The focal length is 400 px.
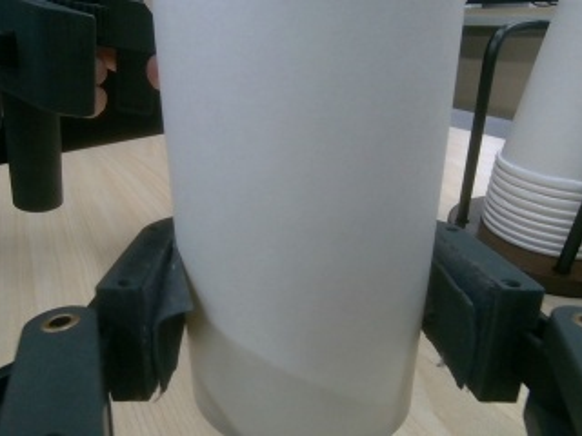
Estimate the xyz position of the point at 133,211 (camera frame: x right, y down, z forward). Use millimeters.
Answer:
(-131, -5, 320)

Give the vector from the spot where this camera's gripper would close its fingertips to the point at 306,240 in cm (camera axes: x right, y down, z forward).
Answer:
(0.2, -0.3, -5.5)

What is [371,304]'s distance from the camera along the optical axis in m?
0.06

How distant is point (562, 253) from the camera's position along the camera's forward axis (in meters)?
0.22

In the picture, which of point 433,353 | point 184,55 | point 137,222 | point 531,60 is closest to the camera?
point 184,55

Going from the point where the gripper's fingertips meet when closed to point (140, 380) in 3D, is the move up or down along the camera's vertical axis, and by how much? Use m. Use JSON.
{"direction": "down", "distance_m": 0.019}

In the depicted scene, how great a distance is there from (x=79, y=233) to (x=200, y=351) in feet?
0.85

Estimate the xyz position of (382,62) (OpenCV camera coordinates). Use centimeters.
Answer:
(1.1, -2.0, 5.1)

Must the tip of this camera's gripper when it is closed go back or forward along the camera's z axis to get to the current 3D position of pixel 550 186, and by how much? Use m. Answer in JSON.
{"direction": "forward", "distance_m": 0.106}

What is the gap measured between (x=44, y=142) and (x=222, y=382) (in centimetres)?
17.8

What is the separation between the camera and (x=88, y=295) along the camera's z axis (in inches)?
8.77

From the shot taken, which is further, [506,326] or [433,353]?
[433,353]

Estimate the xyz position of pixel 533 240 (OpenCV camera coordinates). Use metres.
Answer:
(0.137, 0.013, 0.233)

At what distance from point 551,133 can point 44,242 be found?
1.077 feet

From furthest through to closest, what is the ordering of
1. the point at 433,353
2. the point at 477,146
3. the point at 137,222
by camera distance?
the point at 137,222, the point at 477,146, the point at 433,353

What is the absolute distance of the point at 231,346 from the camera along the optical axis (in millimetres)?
67

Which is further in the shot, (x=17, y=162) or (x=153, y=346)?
(x=17, y=162)

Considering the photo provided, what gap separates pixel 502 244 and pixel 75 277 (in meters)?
0.26

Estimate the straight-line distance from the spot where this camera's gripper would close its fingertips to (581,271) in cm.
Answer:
18.8

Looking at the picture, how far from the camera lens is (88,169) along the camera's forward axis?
416 millimetres

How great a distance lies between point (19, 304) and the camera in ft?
0.71

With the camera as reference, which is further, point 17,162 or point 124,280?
point 17,162

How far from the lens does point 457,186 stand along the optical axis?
0.36m

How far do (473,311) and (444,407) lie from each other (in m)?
0.11

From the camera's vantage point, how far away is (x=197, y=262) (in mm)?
66

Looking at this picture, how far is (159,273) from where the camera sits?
0.07 m
